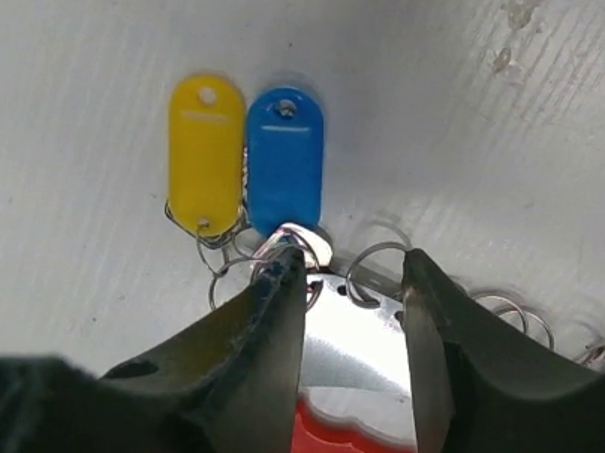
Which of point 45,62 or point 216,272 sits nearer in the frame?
point 45,62

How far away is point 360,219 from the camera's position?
0.586 feet

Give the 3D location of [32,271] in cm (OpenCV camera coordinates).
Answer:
(-9.0, 1.5, 20.6)

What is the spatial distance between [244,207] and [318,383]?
0.235 ft

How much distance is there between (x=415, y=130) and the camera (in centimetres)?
16.3

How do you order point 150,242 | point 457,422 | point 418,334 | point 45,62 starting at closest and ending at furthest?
point 457,422 < point 418,334 < point 45,62 < point 150,242

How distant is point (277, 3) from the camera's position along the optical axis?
15.4 centimetres

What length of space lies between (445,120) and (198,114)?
71 mm

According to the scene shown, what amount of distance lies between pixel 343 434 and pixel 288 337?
0.120 m

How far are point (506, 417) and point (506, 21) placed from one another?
0.126 m

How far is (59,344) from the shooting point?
21.9cm

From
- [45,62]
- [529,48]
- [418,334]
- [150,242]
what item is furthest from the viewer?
[150,242]

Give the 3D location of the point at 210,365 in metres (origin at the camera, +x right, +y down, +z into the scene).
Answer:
(-0.012, 0.018, 0.079)

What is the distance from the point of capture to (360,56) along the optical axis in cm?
15.6

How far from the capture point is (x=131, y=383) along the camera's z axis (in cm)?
7.1

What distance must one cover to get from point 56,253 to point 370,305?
0.105 metres

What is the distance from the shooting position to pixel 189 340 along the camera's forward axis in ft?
0.298

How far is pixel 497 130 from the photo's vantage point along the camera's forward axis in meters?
0.159

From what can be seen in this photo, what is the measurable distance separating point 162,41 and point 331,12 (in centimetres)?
4.8

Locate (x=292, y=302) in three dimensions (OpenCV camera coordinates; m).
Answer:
(-0.002, 0.015, 0.120)

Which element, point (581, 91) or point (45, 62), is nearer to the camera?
point (581, 91)

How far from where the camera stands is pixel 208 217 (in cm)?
18.3

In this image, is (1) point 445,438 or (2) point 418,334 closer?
(1) point 445,438
